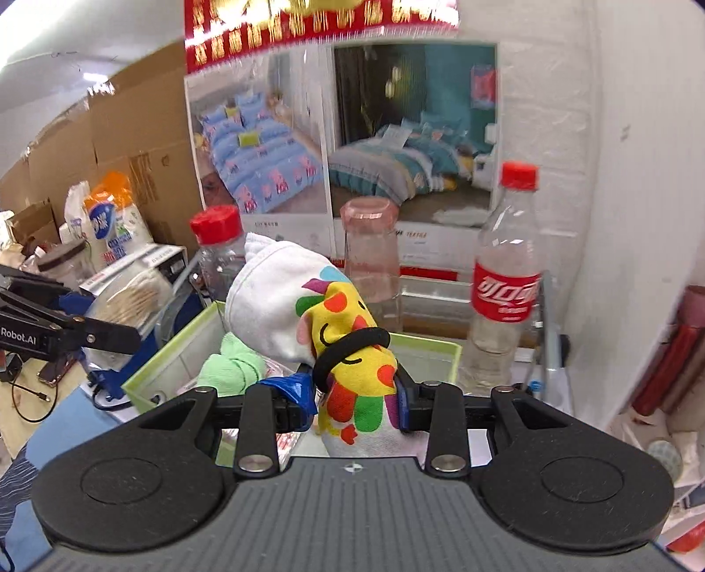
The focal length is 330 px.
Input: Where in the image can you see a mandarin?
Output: Not in view.
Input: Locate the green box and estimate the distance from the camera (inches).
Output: (185, 348), 12.4in
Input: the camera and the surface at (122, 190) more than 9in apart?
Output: Yes.
